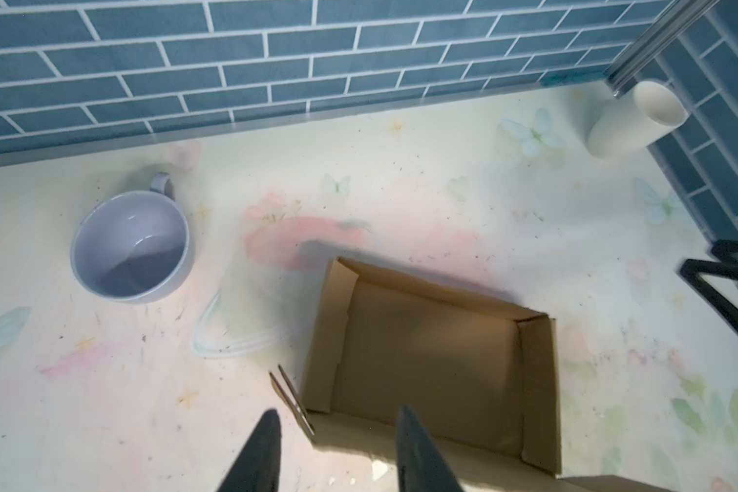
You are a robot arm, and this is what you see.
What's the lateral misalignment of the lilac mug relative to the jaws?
left 26.8 cm
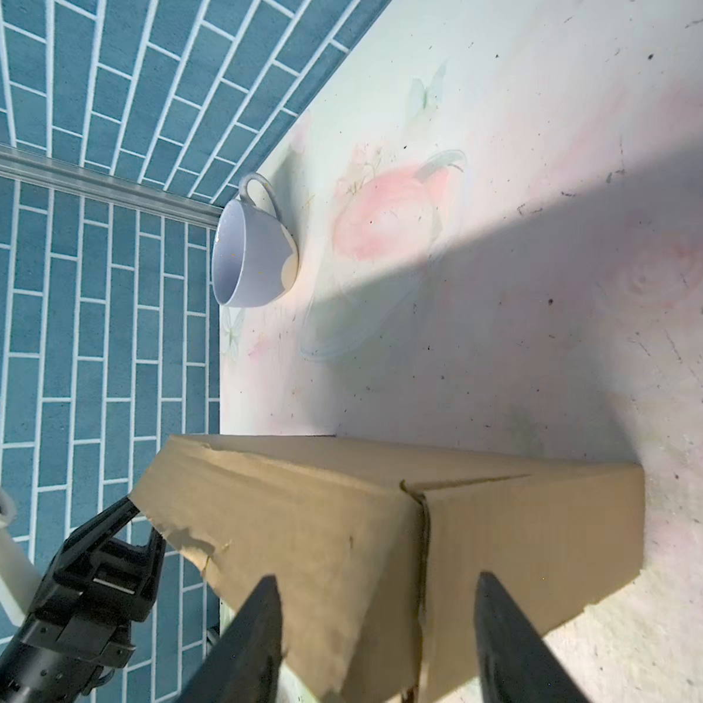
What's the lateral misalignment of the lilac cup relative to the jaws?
left 13.3 cm
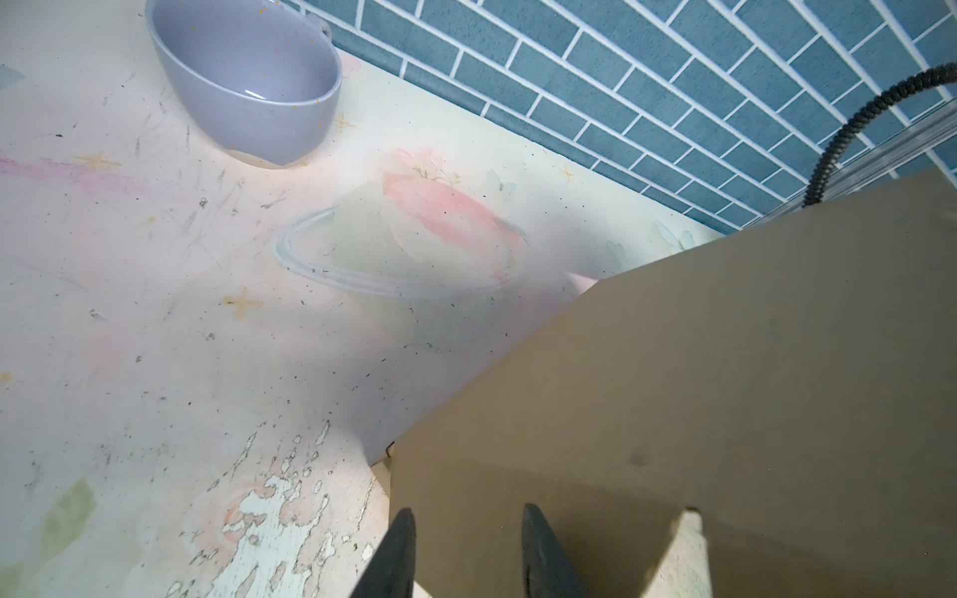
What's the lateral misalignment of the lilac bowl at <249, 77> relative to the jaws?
left 20.0 cm
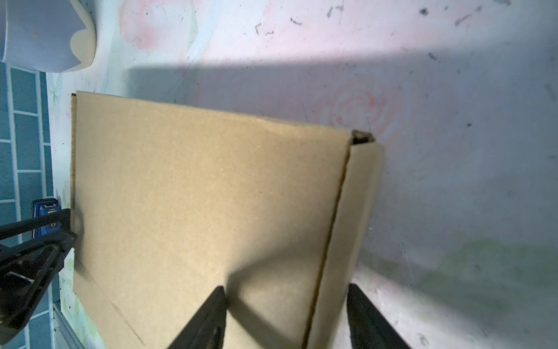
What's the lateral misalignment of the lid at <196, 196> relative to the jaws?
left 4.9 cm
